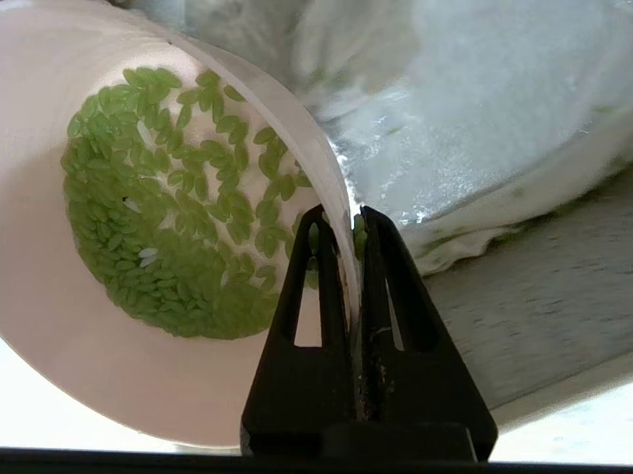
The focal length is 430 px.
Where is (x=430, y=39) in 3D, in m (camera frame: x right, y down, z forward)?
(0.099, -0.173, 0.373)

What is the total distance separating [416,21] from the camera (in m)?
0.37

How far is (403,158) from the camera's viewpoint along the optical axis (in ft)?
1.32

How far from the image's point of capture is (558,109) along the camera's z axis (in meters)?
0.40

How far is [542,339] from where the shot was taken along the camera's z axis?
27.2 centimetres

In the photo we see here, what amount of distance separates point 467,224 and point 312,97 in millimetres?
192

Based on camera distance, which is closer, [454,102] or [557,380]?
[557,380]

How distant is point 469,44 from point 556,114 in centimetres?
10.6

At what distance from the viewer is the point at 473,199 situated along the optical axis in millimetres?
415

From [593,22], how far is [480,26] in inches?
4.02

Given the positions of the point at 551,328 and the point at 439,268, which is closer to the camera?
the point at 551,328

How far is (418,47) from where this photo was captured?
375mm

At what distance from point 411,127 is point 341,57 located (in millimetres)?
90

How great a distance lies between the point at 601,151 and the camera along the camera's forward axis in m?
0.39

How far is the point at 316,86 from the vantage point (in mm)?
393

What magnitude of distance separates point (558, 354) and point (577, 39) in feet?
0.96

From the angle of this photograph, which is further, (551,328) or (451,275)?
(451,275)

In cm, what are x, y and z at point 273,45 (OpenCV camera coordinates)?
(-4.1, -18.1, 39.8)

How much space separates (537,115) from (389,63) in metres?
0.15

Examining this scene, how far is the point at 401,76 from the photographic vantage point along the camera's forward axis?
38.2cm

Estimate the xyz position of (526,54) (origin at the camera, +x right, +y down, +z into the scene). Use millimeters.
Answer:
(189, -164, 384)
